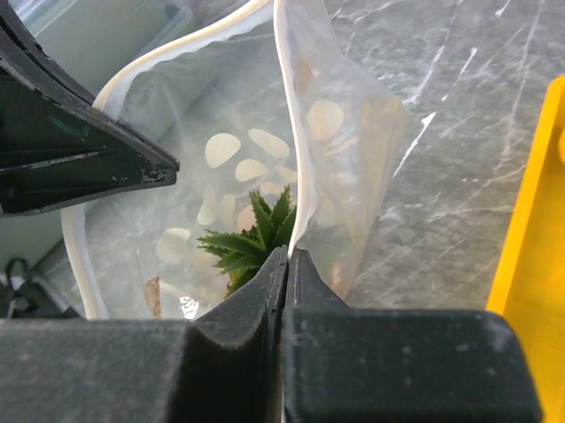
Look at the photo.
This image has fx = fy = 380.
> So is the spot at column 546, row 146 further from the camera than 17 cm, would you say? (Y/N)
Y
> For this image, determine the depth of the spot at column 104, row 71. (in cm)
46.8 cm
> What's the camera's distance to the spot at column 49, row 253 in cm?
53.7 cm
> Please estimate how far the spot at column 546, row 146 lies from the spot at column 452, row 382. (in cm)
36.5 cm
